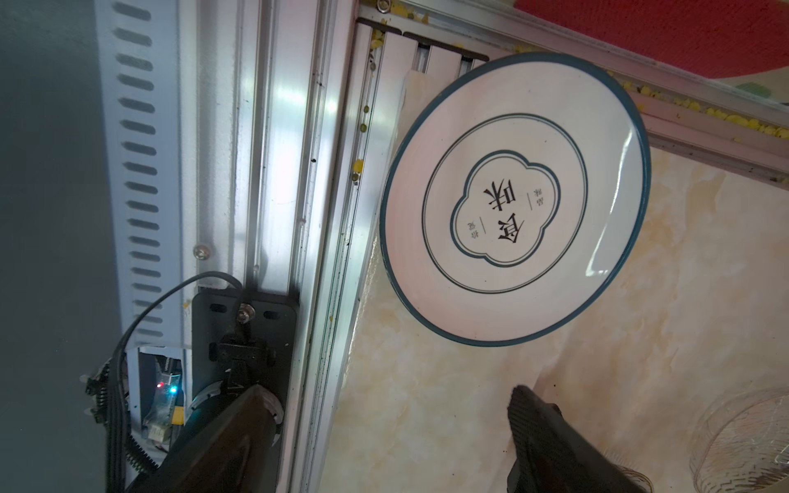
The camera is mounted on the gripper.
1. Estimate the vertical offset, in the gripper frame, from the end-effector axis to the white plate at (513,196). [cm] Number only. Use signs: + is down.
-3.0
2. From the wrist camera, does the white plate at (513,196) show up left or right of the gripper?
right
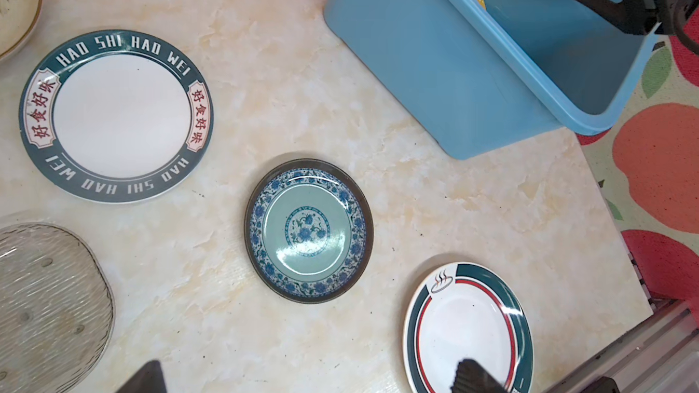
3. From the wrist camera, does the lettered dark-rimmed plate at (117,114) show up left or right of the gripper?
left
